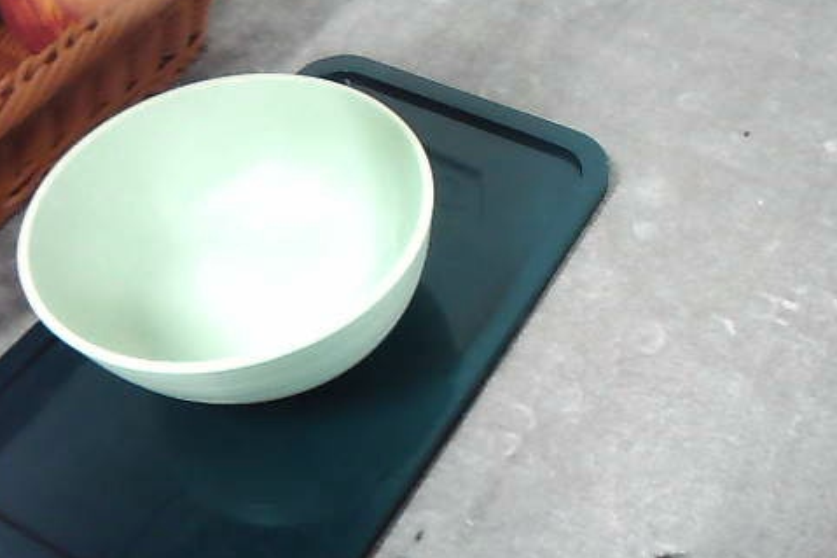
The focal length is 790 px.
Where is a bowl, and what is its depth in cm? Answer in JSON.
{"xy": [222, 247], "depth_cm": 30.8}
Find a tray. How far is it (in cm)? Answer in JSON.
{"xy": [198, 529], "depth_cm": 26.4}
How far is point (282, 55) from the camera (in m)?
0.398
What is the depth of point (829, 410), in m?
0.290
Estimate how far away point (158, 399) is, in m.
0.291
